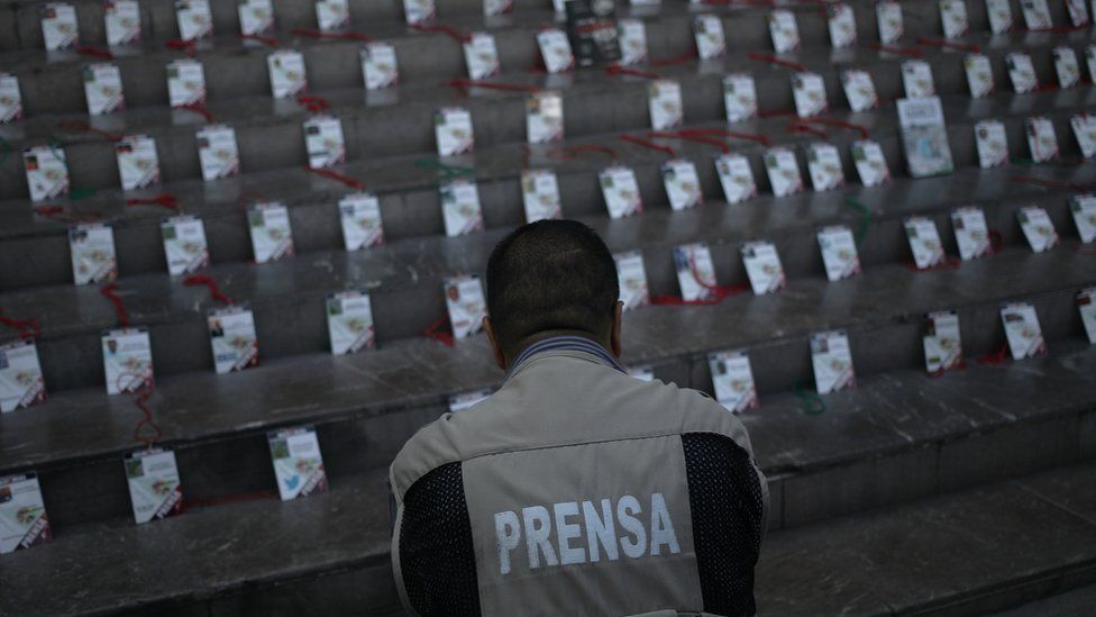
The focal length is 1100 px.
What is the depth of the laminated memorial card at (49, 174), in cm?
360.5
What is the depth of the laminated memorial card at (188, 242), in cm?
342.0
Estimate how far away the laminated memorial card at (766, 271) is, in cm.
362.3
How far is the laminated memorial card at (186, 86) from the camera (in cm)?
402.3
